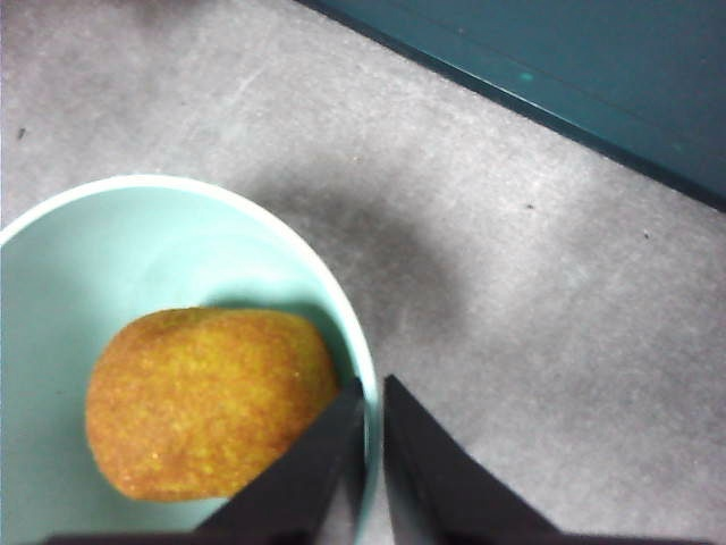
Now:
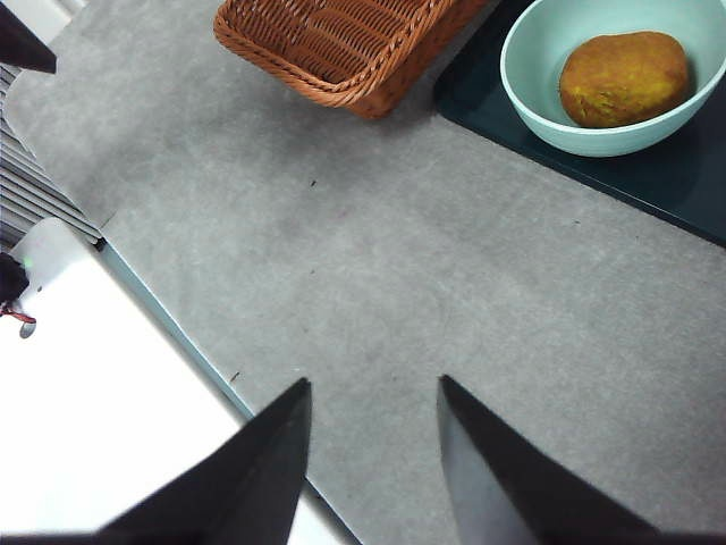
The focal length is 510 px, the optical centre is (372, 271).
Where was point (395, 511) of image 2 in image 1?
out of view
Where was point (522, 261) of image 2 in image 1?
[434, 293]
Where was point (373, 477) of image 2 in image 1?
out of view
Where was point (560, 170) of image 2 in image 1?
[494, 97]
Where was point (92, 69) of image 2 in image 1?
out of view
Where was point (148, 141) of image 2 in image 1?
out of view
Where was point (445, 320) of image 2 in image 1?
hidden
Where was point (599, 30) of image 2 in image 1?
out of view
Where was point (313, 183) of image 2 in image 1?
[21, 135]
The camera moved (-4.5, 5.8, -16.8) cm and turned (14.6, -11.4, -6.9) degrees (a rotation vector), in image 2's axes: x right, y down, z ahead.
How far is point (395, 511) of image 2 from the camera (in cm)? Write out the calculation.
Same point in image 1: out of view, so can't triangulate
Depth ≈ 28.8 cm
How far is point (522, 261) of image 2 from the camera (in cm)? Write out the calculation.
Same point in image 1: (434, 293)
Lens distortion: small
Without the rotation = (434, 293) rotated by (-14.6, 11.4, 6.9) degrees = (535, 447)
Disparity in y = 447 − 261 = 186 px
Pixels from centre = 447 − 271 = 176 px
Depth = (focal length × move down − pixels from centre × move ahead) / disparity = (510 × 5.8 − 176 × (-16.8)) / 186 = (2958 − (-2956.8)) / 186 = 5914.8 / 186 = 31.8 cm
